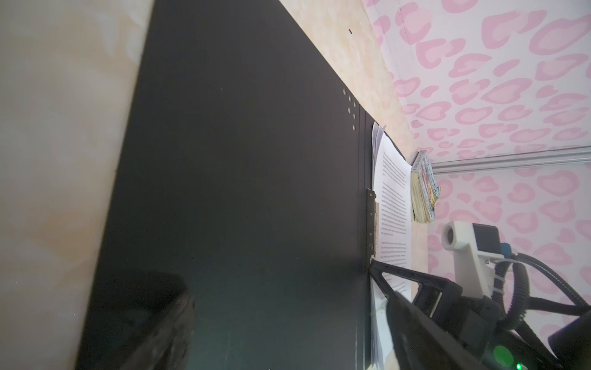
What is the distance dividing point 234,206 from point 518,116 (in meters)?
0.735

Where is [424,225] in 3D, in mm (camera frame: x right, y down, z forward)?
(427, 118, 651)

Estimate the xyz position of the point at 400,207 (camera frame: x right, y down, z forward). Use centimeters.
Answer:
(22.5, 4.1, 41.5)

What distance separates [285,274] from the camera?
15.1 cm

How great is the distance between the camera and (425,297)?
22.9 cm

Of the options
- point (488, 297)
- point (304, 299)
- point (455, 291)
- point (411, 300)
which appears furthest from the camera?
point (411, 300)

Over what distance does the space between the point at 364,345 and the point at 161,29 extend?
1.076 ft

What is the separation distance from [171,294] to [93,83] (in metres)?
0.086

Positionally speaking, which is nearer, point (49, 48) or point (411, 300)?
point (49, 48)

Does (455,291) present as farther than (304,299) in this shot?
Yes

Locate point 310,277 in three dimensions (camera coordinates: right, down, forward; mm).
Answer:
(18, 72, 173)

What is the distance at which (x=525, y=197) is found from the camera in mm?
614

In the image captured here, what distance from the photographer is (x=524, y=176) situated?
630 mm

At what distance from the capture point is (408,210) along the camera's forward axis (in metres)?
0.469

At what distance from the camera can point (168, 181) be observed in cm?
9.5

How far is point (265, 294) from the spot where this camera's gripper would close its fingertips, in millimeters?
46

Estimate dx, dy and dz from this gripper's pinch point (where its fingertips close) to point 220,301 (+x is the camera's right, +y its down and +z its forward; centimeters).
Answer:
(-3.6, 0.7, 1.7)

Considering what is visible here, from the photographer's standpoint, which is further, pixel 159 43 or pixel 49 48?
pixel 159 43

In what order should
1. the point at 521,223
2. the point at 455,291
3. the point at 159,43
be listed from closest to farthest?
the point at 159,43, the point at 455,291, the point at 521,223

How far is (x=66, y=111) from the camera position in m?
0.072

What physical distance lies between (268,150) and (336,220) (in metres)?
0.108

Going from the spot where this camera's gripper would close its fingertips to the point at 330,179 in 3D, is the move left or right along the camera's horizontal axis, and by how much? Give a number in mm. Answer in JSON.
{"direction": "right", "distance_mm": 43}

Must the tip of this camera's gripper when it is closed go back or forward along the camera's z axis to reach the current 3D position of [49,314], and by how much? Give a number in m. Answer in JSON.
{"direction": "back", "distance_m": 0.027}

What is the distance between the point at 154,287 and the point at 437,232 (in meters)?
0.860

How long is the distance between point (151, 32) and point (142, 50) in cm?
1.0

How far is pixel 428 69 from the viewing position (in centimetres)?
43.9

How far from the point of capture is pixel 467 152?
671 millimetres
